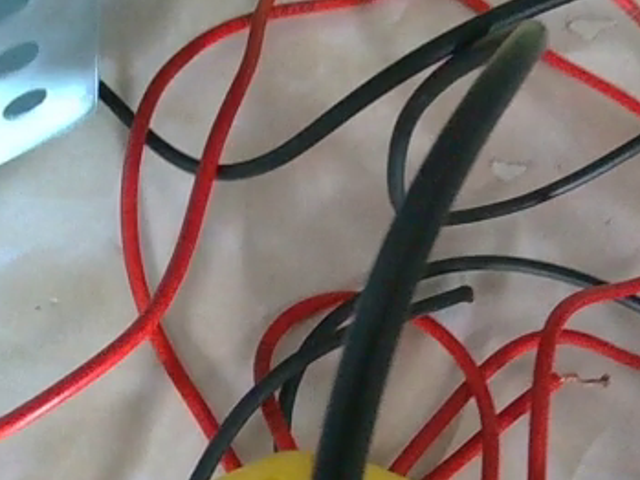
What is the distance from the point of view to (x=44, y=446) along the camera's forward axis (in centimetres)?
12.9

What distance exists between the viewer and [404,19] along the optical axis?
178 mm

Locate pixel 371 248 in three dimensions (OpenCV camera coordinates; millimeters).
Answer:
(11, 2, 157)

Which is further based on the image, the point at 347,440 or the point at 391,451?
the point at 391,451

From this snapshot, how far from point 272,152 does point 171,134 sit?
22 millimetres

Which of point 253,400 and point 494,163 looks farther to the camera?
point 494,163

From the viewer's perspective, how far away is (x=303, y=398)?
0.143 m

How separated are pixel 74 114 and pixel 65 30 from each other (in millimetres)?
31

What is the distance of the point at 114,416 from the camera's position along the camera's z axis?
0.134 meters

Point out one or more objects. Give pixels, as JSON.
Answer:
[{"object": "black cable", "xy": [376, 314]}, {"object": "red cable", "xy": [132, 224]}]

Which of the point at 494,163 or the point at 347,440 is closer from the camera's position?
the point at 347,440

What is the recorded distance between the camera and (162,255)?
0.145 metres

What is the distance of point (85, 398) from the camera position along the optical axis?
0.437ft

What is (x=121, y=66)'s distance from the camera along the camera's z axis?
155 millimetres

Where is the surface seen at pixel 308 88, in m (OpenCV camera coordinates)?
(-0.003, -0.035, 0.165)

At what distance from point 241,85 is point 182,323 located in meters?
0.052

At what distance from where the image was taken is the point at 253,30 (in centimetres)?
16.2

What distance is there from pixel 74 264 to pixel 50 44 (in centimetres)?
4.6
